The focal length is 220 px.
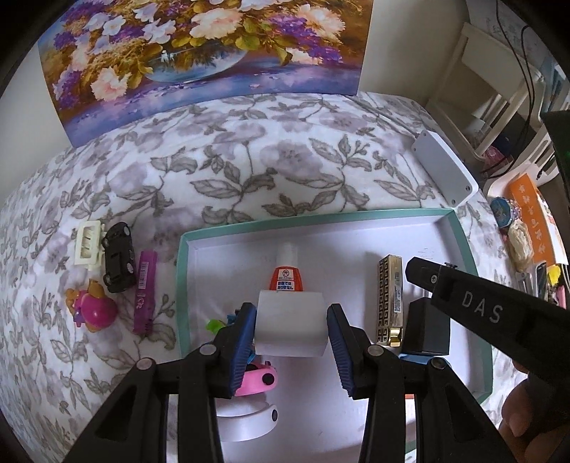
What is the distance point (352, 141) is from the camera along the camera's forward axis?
0.256m

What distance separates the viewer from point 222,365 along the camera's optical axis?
0.226ft

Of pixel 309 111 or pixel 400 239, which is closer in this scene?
pixel 400 239

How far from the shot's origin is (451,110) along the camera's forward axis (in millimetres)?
371

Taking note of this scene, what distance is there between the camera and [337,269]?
19.4 centimetres

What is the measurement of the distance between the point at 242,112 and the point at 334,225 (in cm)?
22.7

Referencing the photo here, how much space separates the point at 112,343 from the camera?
0.151 meters

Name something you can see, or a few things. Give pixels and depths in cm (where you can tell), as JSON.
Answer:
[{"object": "teal-rimmed tray", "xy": [463, 246], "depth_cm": 19.1}, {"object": "glue bottle", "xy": [286, 272], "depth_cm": 16.9}, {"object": "white block", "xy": [290, 322], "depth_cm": 11.6}, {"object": "flower painting", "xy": [200, 53]}, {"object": "floral fleece blanket", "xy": [249, 171], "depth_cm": 23.0}]

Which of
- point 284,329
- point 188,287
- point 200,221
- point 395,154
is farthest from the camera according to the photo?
point 395,154

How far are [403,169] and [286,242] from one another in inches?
7.68

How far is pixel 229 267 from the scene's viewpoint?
0.617 ft

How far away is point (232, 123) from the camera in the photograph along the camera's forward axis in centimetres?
25.4

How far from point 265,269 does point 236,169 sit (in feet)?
0.397

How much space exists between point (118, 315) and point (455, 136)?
0.654m

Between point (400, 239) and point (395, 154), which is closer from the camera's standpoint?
point (400, 239)

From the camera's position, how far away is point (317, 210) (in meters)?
0.218

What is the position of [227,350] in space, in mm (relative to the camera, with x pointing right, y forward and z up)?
(-24, 76, -39)

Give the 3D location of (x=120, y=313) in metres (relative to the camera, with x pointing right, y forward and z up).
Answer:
(-0.166, 0.164, -0.062)
